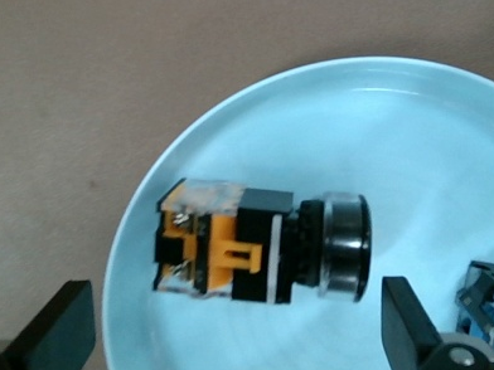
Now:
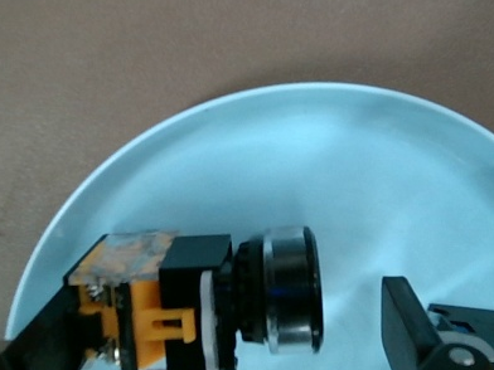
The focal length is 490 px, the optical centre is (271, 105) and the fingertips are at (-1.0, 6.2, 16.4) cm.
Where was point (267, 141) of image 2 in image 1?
[330, 110]
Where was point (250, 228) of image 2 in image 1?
[311, 189]
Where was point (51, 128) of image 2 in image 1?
[143, 95]
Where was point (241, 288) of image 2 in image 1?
[302, 235]
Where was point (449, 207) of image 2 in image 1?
[492, 174]
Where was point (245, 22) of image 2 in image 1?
[314, 5]
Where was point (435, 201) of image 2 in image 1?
[479, 169]
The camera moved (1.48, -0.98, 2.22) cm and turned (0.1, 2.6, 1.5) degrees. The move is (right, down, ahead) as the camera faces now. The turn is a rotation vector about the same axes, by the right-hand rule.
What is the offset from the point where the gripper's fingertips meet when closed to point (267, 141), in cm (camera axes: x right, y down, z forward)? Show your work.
In image 1: (330, 110)
Lens distortion: small
With the camera's turn undone = (330, 110) rotated by (-0.1, -2.6, -1.5) degrees = (308, 110)
Shift in x = 308 - 267 = 41 px
Pixels from centre = 308 - 271 = 37 px
Depth = (focal length * move right - pixels from centre * move ahead) / shift = (490 * 1.48 - 37 * 2.22) / 41 = (725.2 - 82.14) / 41 = 643.06 / 41 = 15.7 cm
Right of the camera = (x - centre x) * depth / focal length = (267 - 271) * 15.7 / 490 = -0.1 cm
Down from the camera = (y - centre y) * depth / focal length = (141 - 105) * 15.7 / 490 = 1.2 cm
Offset = (right, down, depth) - fingertips = (-0.1, 1.2, 15.7) - (-1.0, 6.2, 16.4) = (0.9, -5.0, -0.7) cm
Between the fingers? no
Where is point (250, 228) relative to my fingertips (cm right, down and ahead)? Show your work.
In image 1: (311, 189)
Lens distortion: small
With the camera's turn undone = (311, 189) rotated by (-0.1, -2.6, -1.5) degrees = (291, 189)
Shift in x = 291 - 250 = 41 px
Pixels from centre = 291 - 271 = 20 px
Depth = (focal length * move right - pixels from centre * move ahead) / shift = (490 * 1.48 - 20 * 2.22) / 41 = (725.2 - 44.4) / 41 = 680.8 / 41 = 16.6 cm
Right of the camera = (x - centre x) * depth / focal length = (250 - 271) * 16.6 / 490 = -0.7 cm
Down from the camera = (y - centre y) * depth / focal length = (228 - 105) * 16.6 / 490 = 4.2 cm
Offset = (right, down, depth) - fingertips = (-0.7, 4.2, 16.6) - (-1.0, 6.2, 16.4) = (0.3, -2.0, 0.2) cm
Between the fingers? no
